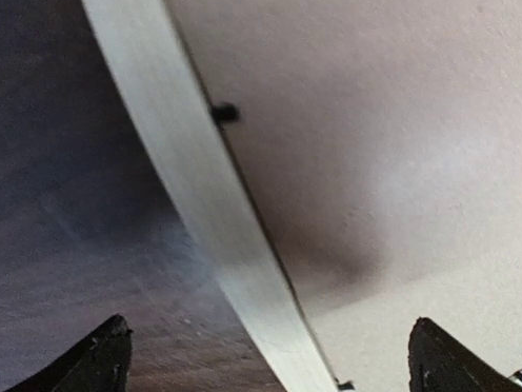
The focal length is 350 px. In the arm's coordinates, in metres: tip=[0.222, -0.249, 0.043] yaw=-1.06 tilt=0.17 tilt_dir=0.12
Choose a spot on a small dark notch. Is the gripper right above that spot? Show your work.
Small dark notch: at (223, 113)
Where the gripper would land: (267, 310)
Error right in the image ≈ -0.011 m
Error up in the image ≈ 0.064 m
Image right, in the arm's axes = (cos(yaw), sin(yaw)) = (cos(-1.06), sin(-1.06)) = (0.489, -0.872)
Image up, in the arm's axes = (-sin(yaw), cos(yaw)) = (0.872, 0.489)
Move = error right * image right + error up * image up = -0.011 * (0.489, -0.872) + 0.064 * (0.872, 0.489) = (0.050, 0.041) m
Target = tip + move = (0.222, -0.249) + (0.050, 0.041) = (0.272, -0.208) m
Length of the move = sqrt(0.050^2 + 0.041^2) = 0.065 m
Lined up (within 0.02 m)? 0.065 >= 0.02, so no
